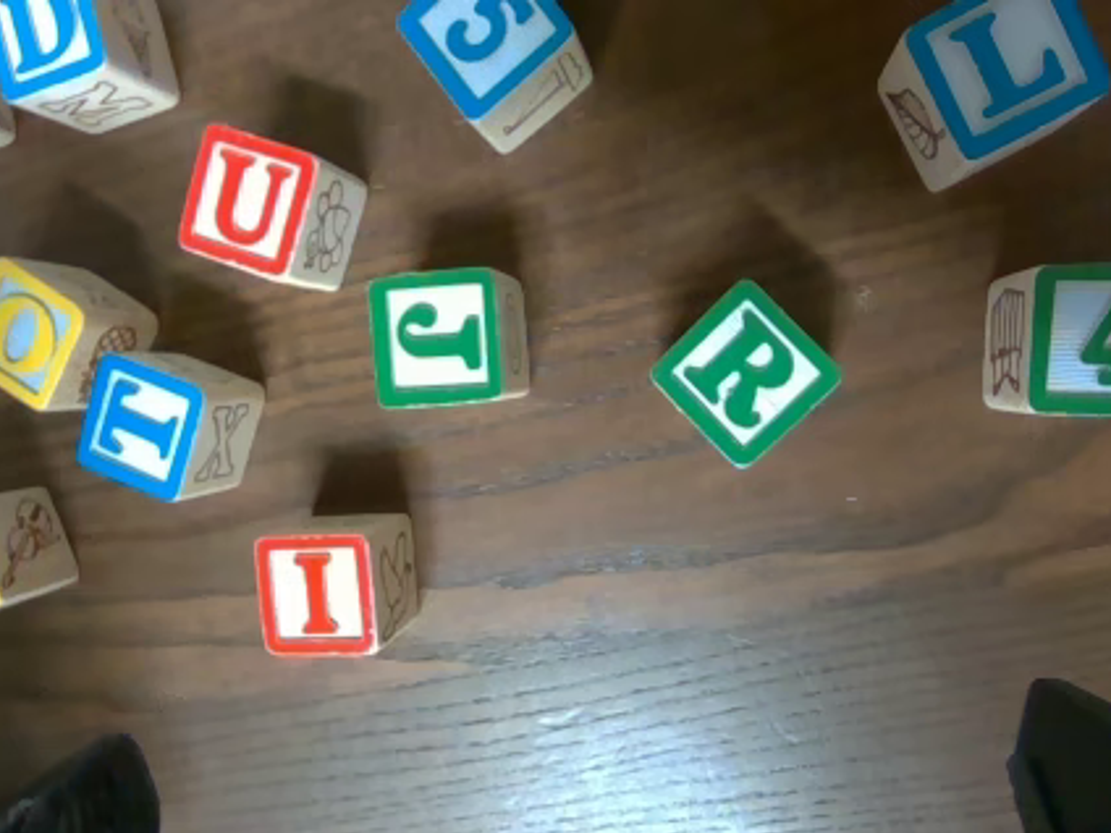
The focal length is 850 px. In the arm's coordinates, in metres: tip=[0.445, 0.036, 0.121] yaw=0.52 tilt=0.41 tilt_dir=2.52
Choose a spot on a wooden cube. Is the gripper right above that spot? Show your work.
Wooden cube: pixel (334, 572)
Going straight down, the gripper lands at: (645, 576)
Offset right in the picture ≈ -0.072 m
Offset up in the picture ≈ 0.003 m
Picture right, in the arm's axes = (cos(yaw), sin(yaw)) = (cos(0.52), sin(0.52)) = (0.868, 0.497)
Picture up, in the arm's axes = (-sin(yaw), cos(yaw)) = (-0.497, 0.868)
Move = offset right × picture right + offset up × picture up = -0.072 × (0.868, 0.497) + 0.003 × (-0.497, 0.868) = (-0.064, -0.033) m
Target = tip + move = (0.445, 0.036) + (-0.064, -0.033) = (0.381, 0.003) m
Length of the move = √((-0.064)² + (-0.033)²) = 0.072 m
Lined up (within 0.02 m)? 0.072 ≥ 0.02, so no
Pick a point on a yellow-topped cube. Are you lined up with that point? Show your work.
Yellow-topped cube: pixel (53, 318)
Going straight down, the gripper lands at: (645, 576)
Offset right in the picture ≈ -0.145 m
Offset up in the picture ≈ 0.065 m
Picture right, in the arm's axes = (cos(yaw), sin(yaw)) = (cos(0.52), sin(0.52)) = (0.868, 0.497)
Picture up, in the arm's axes = (-sin(yaw), cos(yaw)) = (-0.497, 0.868)
Move = offset right × picture right + offset up × picture up = -0.145 × (0.868, 0.497) + 0.065 × (-0.497, 0.868) = (-0.158, -0.016) m
Target = tip + move = (0.445, 0.036) + (-0.158, -0.016) = (0.287, 0.020) m
Length of the move = √((-0.158)² + (-0.016)²) = 0.159 m
Lined up (within 0.02 m)? 0.159 ≥ 0.02, so no
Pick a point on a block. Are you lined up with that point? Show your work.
Block: pixel (449, 326)
Going straight down, the gripper lands at: (645, 576)
Offset right in the picture ≈ -0.042 m
Offset up in the picture ≈ 0.061 m
Picture right, in the arm's axes = (cos(yaw), sin(yaw)) = (cos(0.52), sin(0.52)) = (0.868, 0.497)
Picture up, in the arm's axes = (-sin(yaw), cos(yaw)) = (-0.497, 0.868)
Move = offset right × picture right + offset up × picture up = -0.042 × (0.868, 0.497) + 0.061 × (-0.497, 0.868) = (-0.067, 0.032) m
Target = tip + move = (0.445, 0.036) + (-0.067, 0.032) = (0.378, 0.068) m
Length of the move = √((-0.067)² + 0.032²) = 0.074 m
Lined up (within 0.02 m)? 0.074 ≥ 0.02, so no
